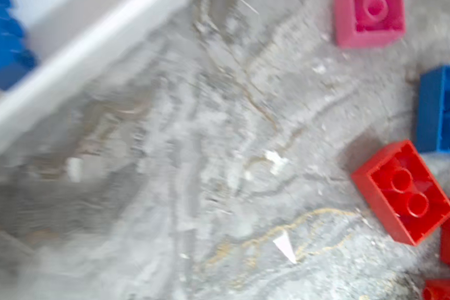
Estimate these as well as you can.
Would shoving the small red studded plastic brick at <396, 183> rightward bring it closer to the middle of the picture?
1: no
2: yes
1: no
Which image direction, right or left, takes a centred tool toward the small red studded plastic brick at <396, 183>?
1: right
2: left
1: right
